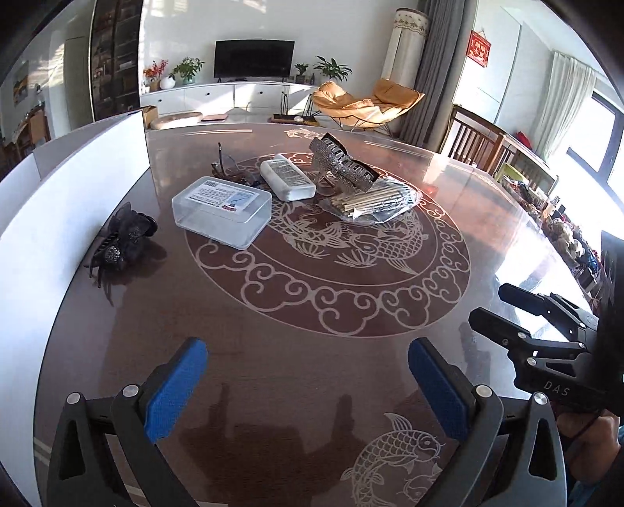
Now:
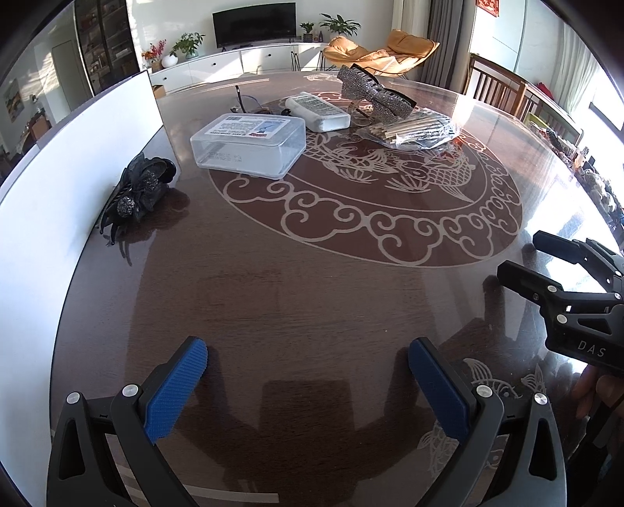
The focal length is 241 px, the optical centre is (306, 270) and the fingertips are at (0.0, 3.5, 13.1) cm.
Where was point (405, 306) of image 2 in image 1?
[336, 369]
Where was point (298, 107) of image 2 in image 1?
[271, 172]
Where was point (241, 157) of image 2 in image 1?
[214, 226]
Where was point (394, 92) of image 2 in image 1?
[359, 164]
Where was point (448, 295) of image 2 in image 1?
[375, 361]
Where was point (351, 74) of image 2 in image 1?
[322, 145]
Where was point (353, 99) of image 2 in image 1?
[321, 170]
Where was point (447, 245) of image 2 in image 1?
[381, 317]
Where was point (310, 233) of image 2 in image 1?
[263, 303]
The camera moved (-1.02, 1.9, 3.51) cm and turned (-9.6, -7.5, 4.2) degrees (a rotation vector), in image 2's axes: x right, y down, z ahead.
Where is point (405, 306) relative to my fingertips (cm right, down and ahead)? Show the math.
Same point in image 1: (336, 369)
Lens distortion: too large to triangulate
Depth by eye ≈ 12.3 cm
Right of the camera ≈ 5.4 cm
Down from the camera ≈ 2.0 cm
From the fingertips = (right, down, depth) - fingertips = (5.4, 2.0, 12.3) - (0.0, 3.5, 13.1) = (5.4, -1.5, -0.8) cm
Between the fingers? no
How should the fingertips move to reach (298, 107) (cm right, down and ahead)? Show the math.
Same point in image 1: (271, 172)
Lens distortion: too large to triangulate
Depth by eye ≈ 22.8 cm
Right of the camera ≈ -0.8 cm
Down from the camera ≈ -18.6 cm
From the fingertips = (right, down, depth) - fingertips = (-0.8, -18.6, 22.8) - (0.0, 3.5, 13.1) = (-0.8, -22.1, 9.7) cm
Between the fingers? no
